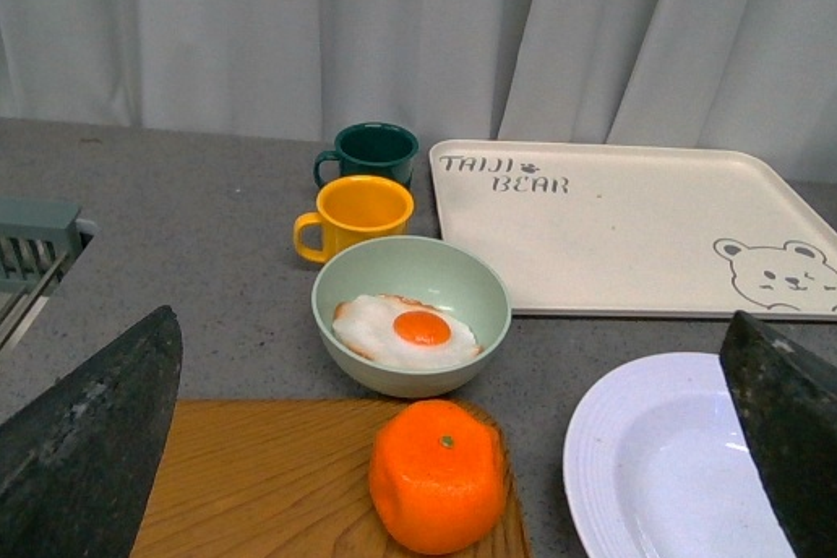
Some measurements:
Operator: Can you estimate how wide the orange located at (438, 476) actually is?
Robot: roughly 0.070 m
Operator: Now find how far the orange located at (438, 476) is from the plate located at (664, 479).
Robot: roughly 0.165 m
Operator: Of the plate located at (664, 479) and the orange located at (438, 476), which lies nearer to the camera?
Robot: the orange
